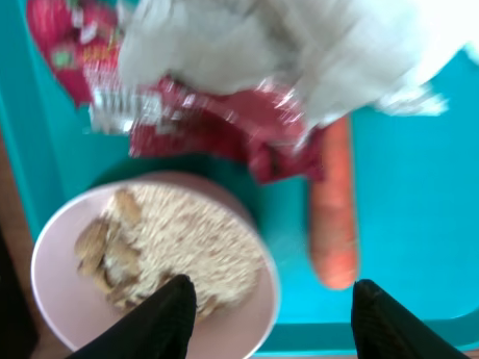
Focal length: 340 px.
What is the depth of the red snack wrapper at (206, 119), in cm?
14.2
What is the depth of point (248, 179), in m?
0.194
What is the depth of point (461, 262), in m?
0.216
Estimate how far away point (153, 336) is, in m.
0.065
